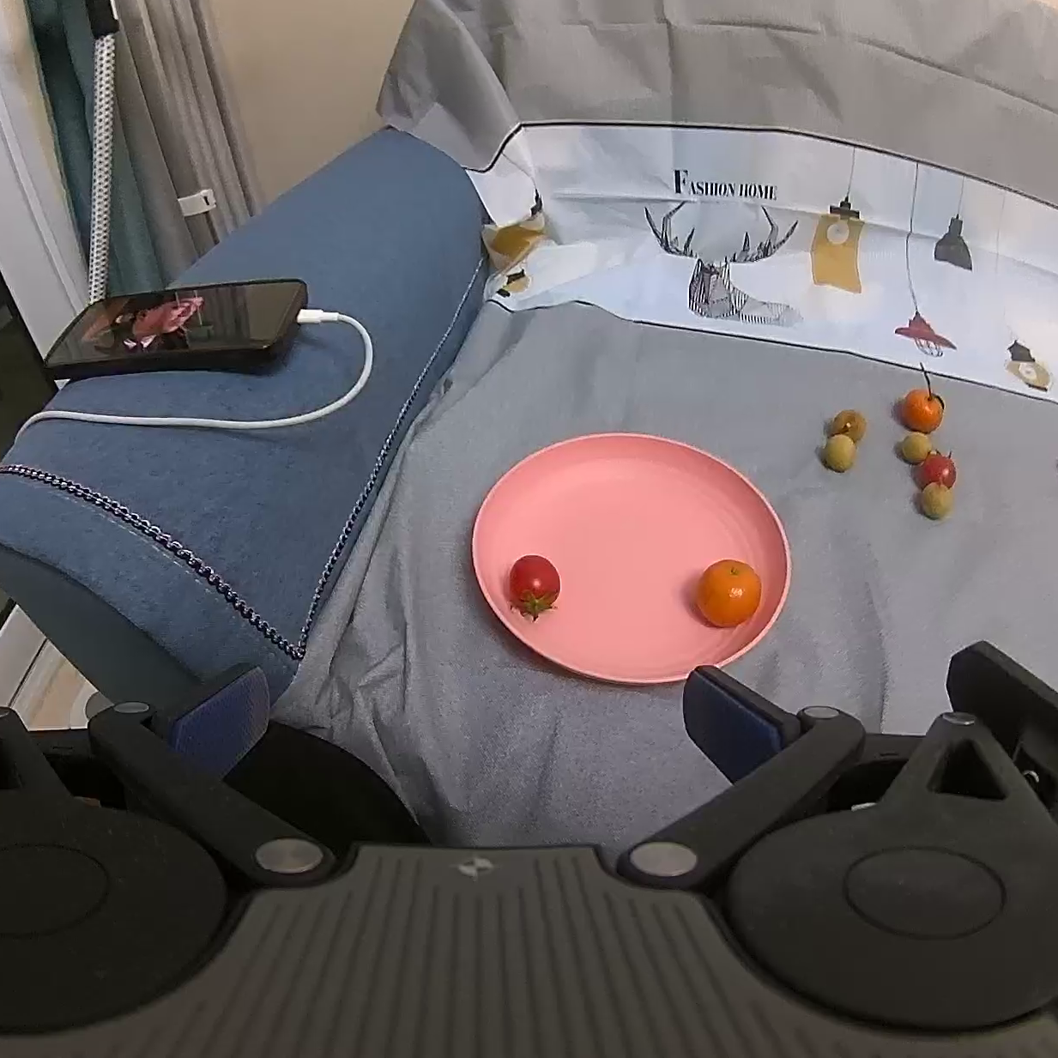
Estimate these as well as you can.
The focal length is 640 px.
The span of the red tomato located at (532, 576) from edge to edge is thirty-three millimetres.
Of the red tomato located at (532, 576) and the blue cushion located at (218, 541), the shallower in depth is the blue cushion.
The distance from the camera to the pink plate is four hundred nineteen millimetres.
